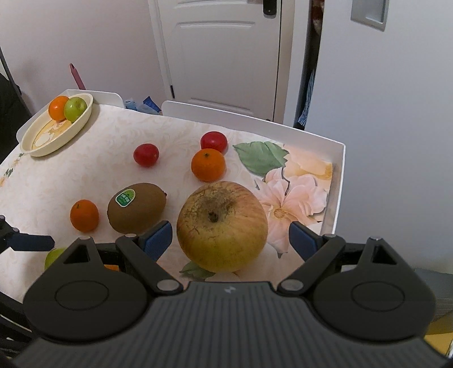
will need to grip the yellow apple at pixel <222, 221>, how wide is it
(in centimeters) Roughly 6.8cm
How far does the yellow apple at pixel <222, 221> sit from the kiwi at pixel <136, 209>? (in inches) Roughly 3.6in
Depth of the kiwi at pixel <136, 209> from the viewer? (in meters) Roughly 0.182m
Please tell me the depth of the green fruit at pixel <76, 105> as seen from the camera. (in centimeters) Roughly 32.5cm
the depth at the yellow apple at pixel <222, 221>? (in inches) Roughly 5.6in
